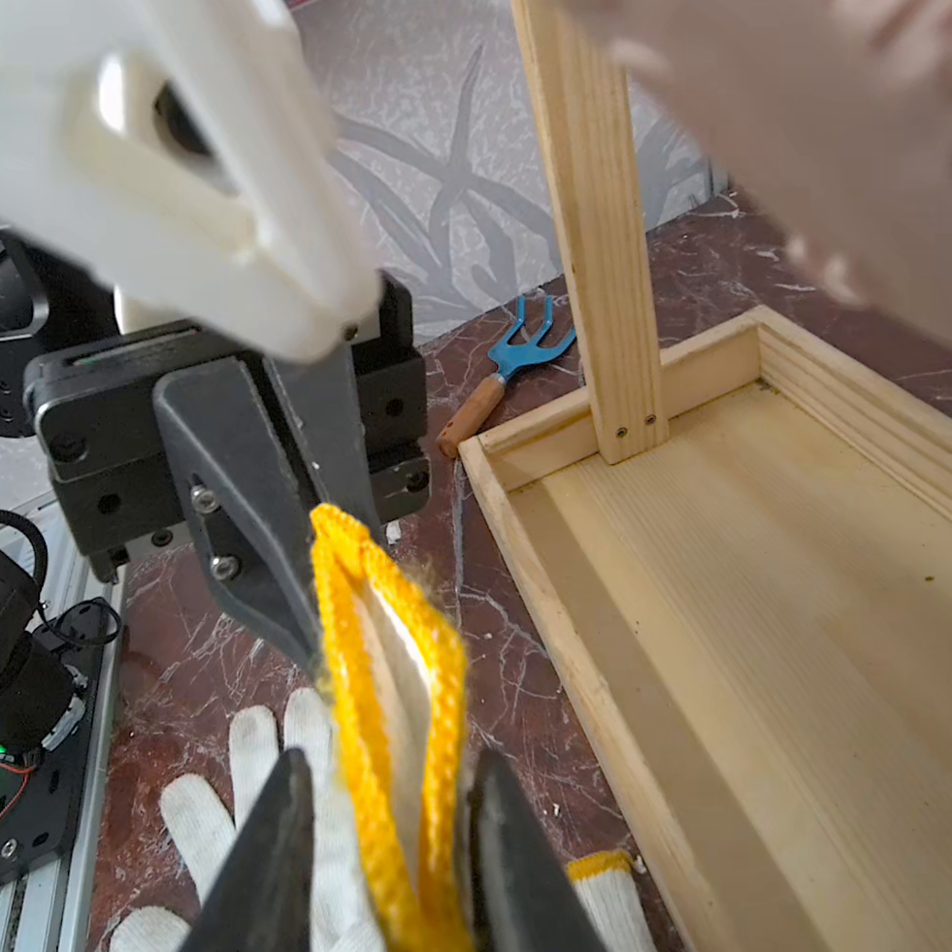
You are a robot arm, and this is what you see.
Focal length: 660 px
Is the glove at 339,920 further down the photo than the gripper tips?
yes

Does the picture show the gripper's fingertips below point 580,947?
no

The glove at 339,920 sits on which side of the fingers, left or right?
left

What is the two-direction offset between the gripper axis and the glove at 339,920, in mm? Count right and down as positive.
-23, 250

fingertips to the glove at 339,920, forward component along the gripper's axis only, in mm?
109

